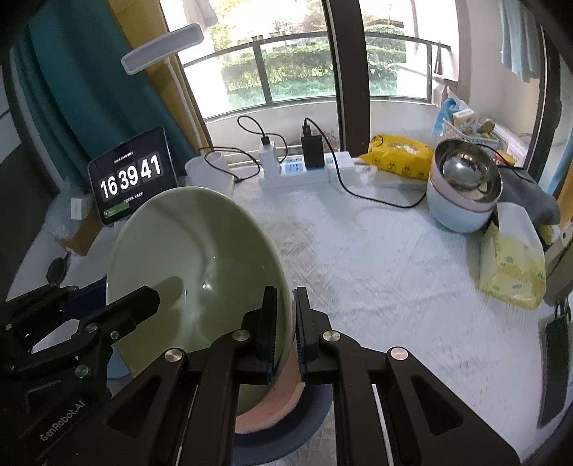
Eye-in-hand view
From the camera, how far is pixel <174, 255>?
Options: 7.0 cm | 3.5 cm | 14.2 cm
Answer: 14.2 cm
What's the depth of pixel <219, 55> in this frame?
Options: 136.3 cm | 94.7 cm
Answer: 136.3 cm
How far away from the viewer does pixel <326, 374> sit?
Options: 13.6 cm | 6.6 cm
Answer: 6.6 cm
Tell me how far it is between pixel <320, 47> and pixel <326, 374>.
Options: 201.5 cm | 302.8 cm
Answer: 201.5 cm
